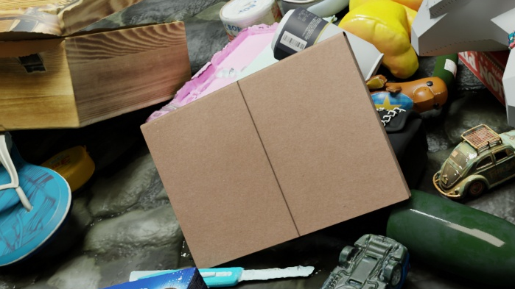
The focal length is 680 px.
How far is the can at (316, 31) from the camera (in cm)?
74.7
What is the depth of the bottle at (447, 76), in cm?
74.6
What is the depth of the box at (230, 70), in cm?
82.5
